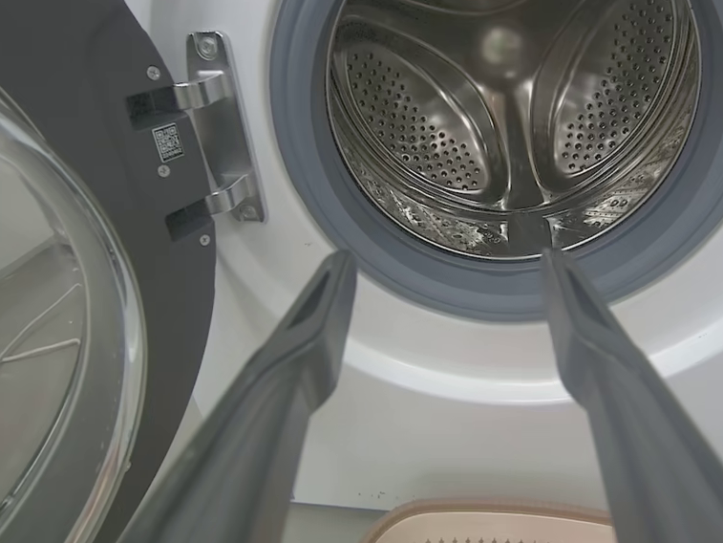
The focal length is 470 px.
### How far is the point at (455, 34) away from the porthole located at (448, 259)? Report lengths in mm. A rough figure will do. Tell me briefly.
Just about 362 millimeters.

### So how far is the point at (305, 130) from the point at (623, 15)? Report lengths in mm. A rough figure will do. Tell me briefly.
Looks like 505 millimeters.

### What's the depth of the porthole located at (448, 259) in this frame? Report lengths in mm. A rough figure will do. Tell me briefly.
The camera is 456 millimeters from the porthole located at (448, 259).

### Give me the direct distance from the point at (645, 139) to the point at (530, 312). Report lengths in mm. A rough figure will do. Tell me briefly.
approx 432 millimeters

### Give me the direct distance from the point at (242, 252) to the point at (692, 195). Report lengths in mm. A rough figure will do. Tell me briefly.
About 362 millimeters, straight-line.

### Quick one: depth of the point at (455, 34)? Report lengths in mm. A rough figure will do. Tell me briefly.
Somewhere near 626 millimeters.

